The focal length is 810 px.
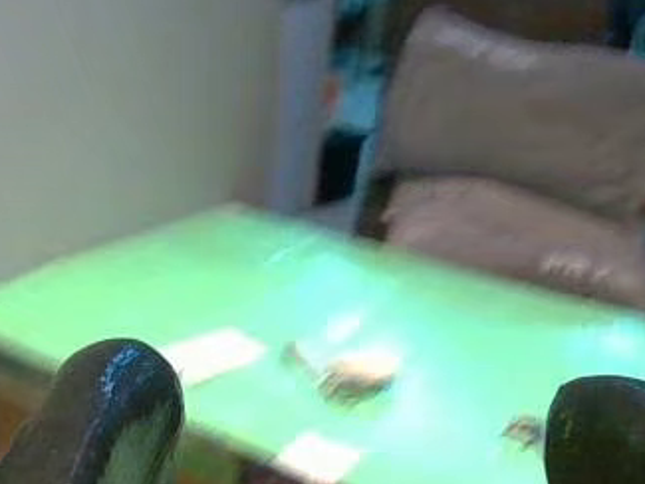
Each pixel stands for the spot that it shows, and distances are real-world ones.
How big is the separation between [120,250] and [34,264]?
0.309 ft

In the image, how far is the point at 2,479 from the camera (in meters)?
0.069

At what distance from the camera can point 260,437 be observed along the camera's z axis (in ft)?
1.862

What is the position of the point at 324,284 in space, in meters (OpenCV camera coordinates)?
(0.001, 0.046, 0.851)

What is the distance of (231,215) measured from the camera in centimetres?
101.8

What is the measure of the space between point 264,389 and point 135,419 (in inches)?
21.73

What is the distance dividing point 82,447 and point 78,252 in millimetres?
816

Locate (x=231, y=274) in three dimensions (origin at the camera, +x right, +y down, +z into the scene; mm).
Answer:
(-96, 35, 841)

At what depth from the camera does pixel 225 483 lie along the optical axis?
55.4 centimetres

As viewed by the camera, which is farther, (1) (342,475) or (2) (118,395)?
(1) (342,475)

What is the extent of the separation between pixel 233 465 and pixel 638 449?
0.495 m

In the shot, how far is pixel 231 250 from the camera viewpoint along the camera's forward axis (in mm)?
905

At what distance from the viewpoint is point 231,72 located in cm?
101.5

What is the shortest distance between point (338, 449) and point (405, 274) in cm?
36.8

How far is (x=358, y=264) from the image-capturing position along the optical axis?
0.918 metres

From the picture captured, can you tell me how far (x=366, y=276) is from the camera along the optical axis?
884 millimetres

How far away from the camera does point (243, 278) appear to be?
839mm

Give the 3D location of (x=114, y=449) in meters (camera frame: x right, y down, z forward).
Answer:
(-0.020, 0.020, 0.074)
